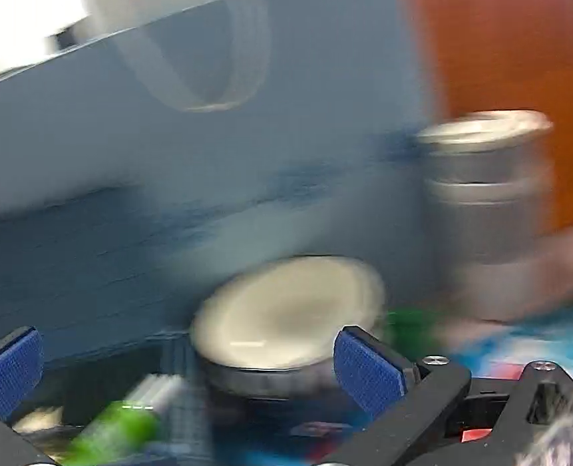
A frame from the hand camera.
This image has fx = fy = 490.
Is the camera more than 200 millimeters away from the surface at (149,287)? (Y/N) Y
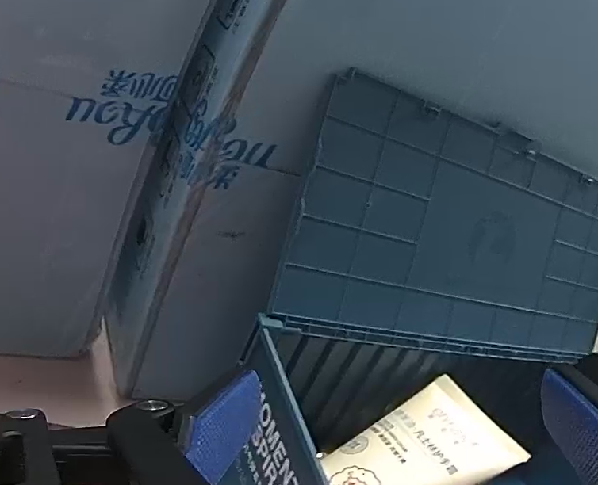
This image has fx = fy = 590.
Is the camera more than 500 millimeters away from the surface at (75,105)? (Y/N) N
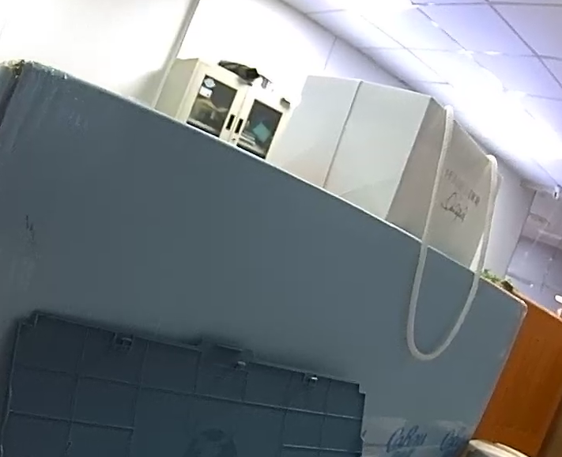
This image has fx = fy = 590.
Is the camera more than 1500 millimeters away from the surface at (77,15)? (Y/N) Y
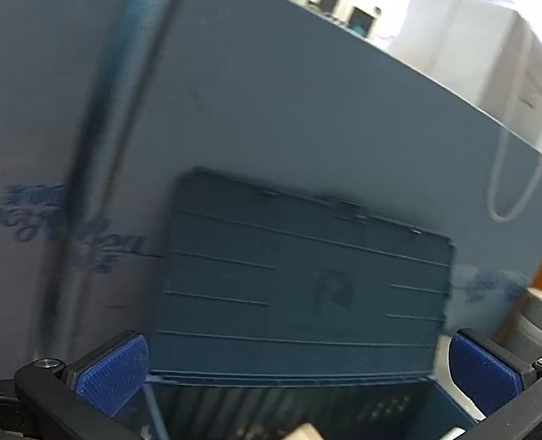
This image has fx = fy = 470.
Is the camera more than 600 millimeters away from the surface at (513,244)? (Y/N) N
